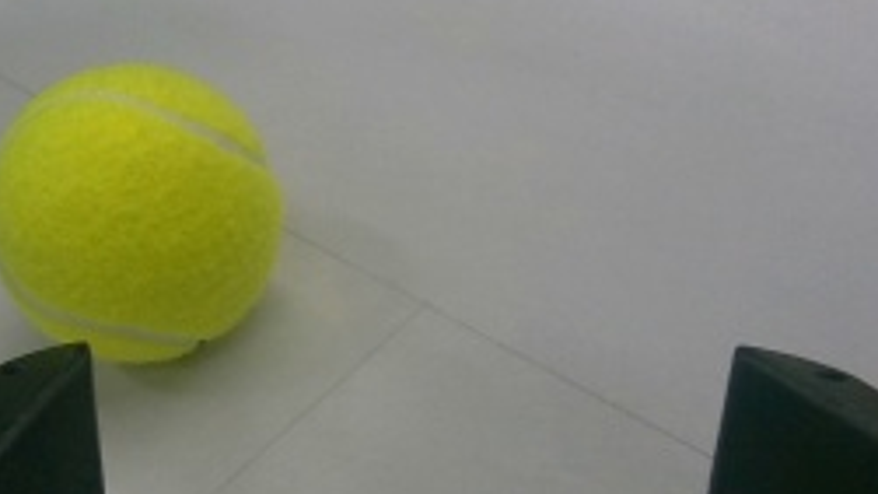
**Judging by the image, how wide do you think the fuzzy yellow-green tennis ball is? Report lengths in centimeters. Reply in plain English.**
6.0 cm or so.

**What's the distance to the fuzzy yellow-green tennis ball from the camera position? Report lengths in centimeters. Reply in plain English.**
Depth: 14.9 cm.

